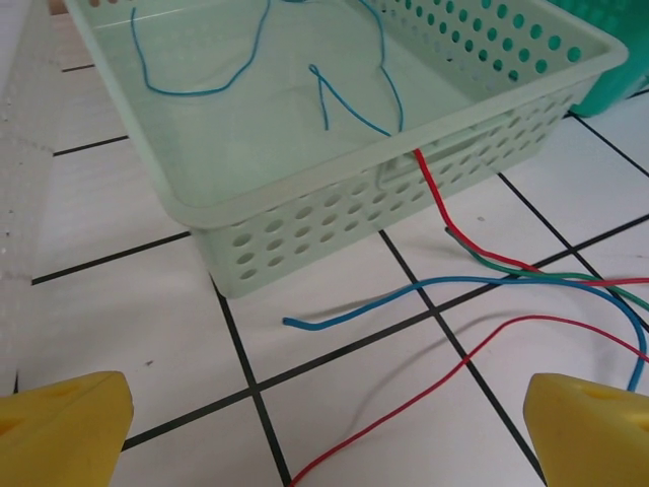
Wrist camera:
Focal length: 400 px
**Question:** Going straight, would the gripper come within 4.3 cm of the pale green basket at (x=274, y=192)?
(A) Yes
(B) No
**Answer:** A

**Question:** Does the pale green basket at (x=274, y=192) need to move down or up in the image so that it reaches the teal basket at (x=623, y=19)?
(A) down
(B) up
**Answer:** B

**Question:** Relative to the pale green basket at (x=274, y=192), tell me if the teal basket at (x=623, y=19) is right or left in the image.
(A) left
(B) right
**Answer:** B

